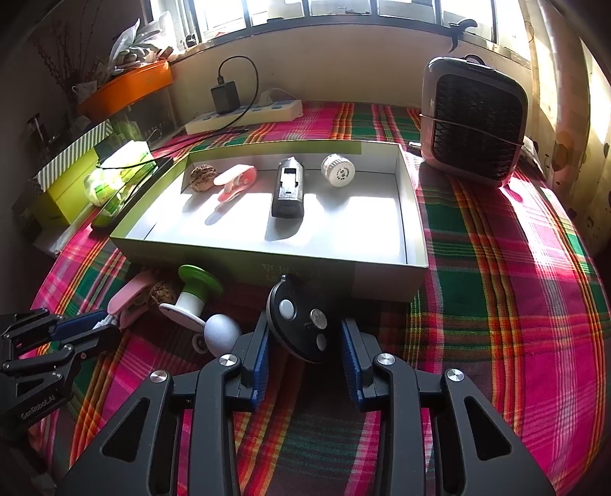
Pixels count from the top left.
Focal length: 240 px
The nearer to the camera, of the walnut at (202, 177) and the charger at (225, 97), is the walnut.
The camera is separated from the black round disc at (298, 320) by 101 millimetres.
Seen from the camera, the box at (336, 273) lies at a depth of 121 millimetres.
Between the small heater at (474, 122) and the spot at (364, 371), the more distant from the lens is the small heater at (474, 122).
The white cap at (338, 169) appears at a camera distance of 195 millimetres.
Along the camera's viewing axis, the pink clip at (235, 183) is 211 millimetres out.
